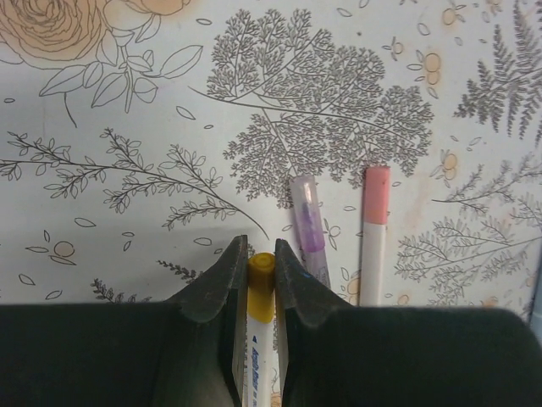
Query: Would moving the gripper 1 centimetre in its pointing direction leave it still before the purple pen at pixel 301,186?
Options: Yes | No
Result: Yes
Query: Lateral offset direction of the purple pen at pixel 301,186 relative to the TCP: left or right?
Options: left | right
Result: right
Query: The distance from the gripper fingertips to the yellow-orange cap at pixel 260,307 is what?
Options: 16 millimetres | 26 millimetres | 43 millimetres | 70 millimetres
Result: 26 millimetres
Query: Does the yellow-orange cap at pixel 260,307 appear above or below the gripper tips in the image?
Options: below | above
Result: below
